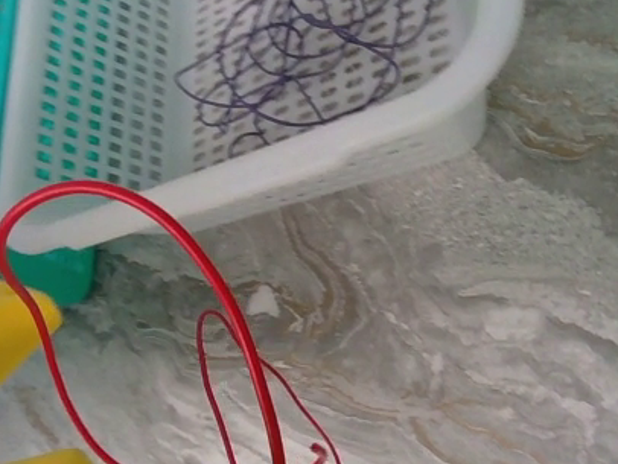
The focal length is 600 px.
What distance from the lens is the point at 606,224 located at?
0.25 m

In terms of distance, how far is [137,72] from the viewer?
38.6 cm

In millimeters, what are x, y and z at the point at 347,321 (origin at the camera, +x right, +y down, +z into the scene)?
(19, 45, 296)

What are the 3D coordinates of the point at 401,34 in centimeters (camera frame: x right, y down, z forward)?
(4.8, -10.3, 32.3)

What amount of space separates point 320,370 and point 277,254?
0.233 feet

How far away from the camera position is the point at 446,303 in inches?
10.76

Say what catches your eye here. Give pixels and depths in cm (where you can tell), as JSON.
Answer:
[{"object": "marbled table", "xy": [579, 370], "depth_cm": 23.7}, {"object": "white basket", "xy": [396, 142]}, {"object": "dark purple cable", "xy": [297, 28]}]

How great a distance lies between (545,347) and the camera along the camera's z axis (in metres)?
0.25

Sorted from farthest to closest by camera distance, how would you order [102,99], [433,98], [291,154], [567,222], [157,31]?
[157,31]
[102,99]
[567,222]
[291,154]
[433,98]

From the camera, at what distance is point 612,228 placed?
0.809 feet

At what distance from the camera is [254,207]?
31.4cm

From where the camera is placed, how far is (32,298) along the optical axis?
0.20m

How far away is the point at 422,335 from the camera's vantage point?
0.28 m

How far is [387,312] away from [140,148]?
7.41 inches

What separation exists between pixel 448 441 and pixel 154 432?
17.7 cm

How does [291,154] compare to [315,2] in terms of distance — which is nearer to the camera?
[291,154]

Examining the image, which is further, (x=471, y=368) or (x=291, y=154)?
(x=471, y=368)

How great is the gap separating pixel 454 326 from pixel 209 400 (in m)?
0.14
